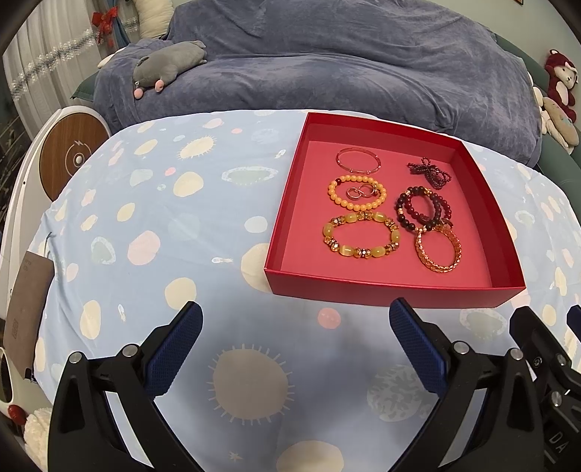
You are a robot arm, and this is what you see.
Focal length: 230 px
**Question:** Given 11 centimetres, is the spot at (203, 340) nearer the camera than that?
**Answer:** No.

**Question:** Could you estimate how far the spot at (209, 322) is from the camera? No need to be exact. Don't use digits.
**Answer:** Eighteen centimetres.

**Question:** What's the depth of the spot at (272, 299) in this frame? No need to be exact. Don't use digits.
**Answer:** Nineteen centimetres.

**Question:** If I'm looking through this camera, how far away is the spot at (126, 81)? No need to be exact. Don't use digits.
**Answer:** Sixty-nine centimetres.

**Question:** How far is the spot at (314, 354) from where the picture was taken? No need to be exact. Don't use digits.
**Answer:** Sixteen centimetres.

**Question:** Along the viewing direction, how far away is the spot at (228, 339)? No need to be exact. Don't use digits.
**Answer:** Seventeen centimetres.

